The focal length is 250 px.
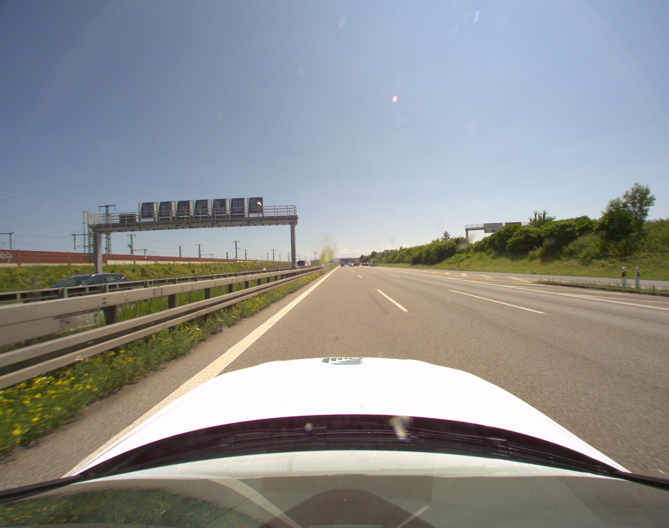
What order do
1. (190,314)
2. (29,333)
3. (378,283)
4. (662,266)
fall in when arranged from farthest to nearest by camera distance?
(662,266)
(378,283)
(190,314)
(29,333)

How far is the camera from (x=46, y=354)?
2667mm

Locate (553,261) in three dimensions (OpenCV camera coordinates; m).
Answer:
(25.91, -0.14, 30.31)

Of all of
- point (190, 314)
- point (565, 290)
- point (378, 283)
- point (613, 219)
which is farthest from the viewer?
point (613, 219)

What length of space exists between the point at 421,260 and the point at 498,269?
1445 inches

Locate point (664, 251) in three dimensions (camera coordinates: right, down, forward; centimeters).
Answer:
(2716, -92, 2090)

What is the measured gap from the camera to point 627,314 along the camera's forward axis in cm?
650

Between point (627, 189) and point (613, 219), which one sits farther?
point (613, 219)

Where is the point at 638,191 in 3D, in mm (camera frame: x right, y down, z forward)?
(29586, -6904, 24721)

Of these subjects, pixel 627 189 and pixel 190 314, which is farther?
pixel 627 189

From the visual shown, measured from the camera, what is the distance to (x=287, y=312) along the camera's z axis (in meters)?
7.81

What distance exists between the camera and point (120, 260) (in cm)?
4112

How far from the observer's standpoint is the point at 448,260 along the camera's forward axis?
2191 inches

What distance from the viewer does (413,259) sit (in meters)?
74.3

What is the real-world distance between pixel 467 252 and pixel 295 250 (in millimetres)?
43981

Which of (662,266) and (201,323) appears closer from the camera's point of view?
(201,323)

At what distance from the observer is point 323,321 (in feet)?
20.9

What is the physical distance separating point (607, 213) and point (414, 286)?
27381 mm

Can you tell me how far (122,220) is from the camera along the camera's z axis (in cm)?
2599

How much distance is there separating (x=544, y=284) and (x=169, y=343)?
60.4 feet

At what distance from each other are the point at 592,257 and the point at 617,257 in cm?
233

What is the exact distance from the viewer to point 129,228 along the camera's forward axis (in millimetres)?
25159

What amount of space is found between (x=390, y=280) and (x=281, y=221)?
12259mm
